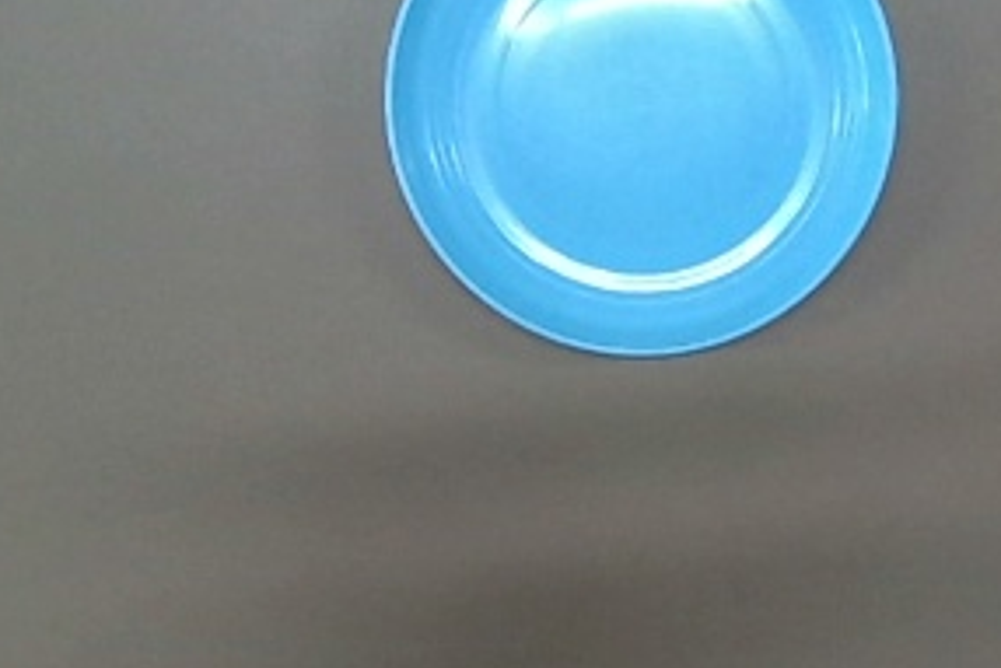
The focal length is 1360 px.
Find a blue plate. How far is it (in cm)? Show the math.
Position in the image: (638, 75)
Opposite edges: (386, 99), (894, 99)
Size in pixels = 894 - 386 = 508 px
Real size ≈ 19.6 cm
Distance from the camera = focal length × real size / size in pixels = 1360 × 19.6 / 508 = 52.5 cm
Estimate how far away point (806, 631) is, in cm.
58.7
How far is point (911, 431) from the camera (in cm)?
57.4
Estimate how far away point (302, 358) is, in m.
0.561
